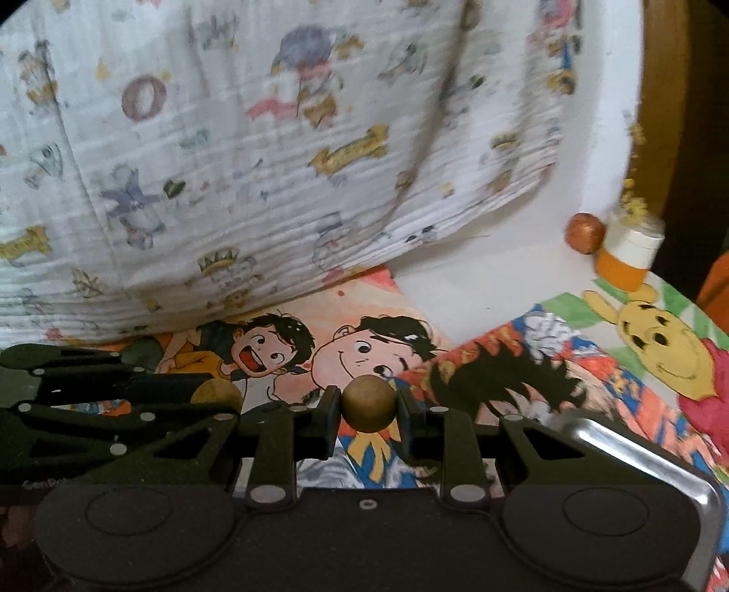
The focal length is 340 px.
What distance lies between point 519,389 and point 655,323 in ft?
0.813

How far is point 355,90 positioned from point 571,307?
322mm

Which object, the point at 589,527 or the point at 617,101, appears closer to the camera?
the point at 589,527

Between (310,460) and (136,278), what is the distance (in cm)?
20.4

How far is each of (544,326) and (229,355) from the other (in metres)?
0.316

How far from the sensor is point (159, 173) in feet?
0.664

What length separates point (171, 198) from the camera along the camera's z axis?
0.716 ft

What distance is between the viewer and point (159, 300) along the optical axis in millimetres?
261

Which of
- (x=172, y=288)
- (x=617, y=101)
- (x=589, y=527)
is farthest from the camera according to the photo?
(x=617, y=101)

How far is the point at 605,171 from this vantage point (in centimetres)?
41.0

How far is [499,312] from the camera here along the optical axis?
34.6 centimetres

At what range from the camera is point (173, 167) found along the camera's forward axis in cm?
20.5

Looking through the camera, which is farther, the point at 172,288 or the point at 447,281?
the point at 447,281

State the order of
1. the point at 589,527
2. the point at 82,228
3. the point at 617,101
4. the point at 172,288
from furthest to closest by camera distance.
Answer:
the point at 617,101 → the point at 172,288 → the point at 82,228 → the point at 589,527

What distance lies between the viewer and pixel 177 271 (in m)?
0.252

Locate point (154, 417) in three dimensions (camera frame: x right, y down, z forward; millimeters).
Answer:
(-91, 44, 120)

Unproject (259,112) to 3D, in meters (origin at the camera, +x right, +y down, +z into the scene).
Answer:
(-0.079, -0.147, 0.208)

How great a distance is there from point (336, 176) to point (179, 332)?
0.714ft

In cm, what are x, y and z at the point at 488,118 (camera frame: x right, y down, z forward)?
(12.3, -19.9, 29.0)

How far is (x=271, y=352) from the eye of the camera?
12.06 inches

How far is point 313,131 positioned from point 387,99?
6.7 centimetres

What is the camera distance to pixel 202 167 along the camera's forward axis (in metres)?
0.216

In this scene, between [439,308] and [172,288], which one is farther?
[439,308]
